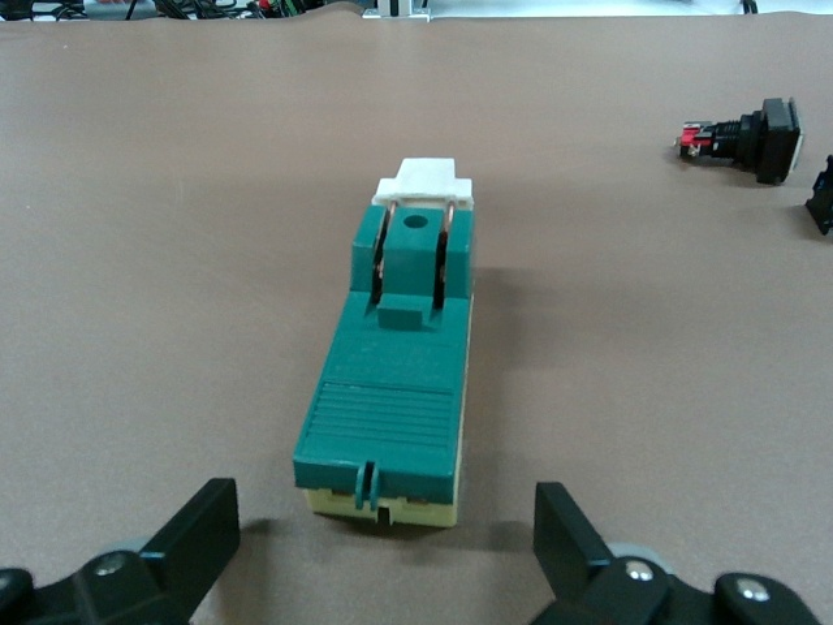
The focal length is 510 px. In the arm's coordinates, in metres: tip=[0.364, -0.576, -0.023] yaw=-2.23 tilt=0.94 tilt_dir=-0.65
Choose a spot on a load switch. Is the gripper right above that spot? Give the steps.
Load switch: at (397, 378)
Going straight down, the gripper lands at: (388, 508)
Offset right in the image: about 0.004 m
Offset up in the image: about 0.019 m
Image right, in the arm's axes = (cos(yaw), sin(yaw)) = (cos(-2.23), sin(-2.23)) = (-0.612, -0.790)
Image up, in the arm's axes = (-sin(yaw), cos(yaw)) = (0.790, -0.612)
Move = offset right * image right + offset up * image up = 0.004 * (-0.612, -0.790) + 0.019 * (0.790, -0.612) = (0.013, -0.015) m
Target = tip + move = (0.364, -0.576) + (0.013, -0.015) = (0.377, -0.591) m
Distance to move = sqrt(0.013^2 + (-0.015)^2) = 0.01985 m
Lined up (within 0.02 m)? 0.01985 < 0.02, so yes
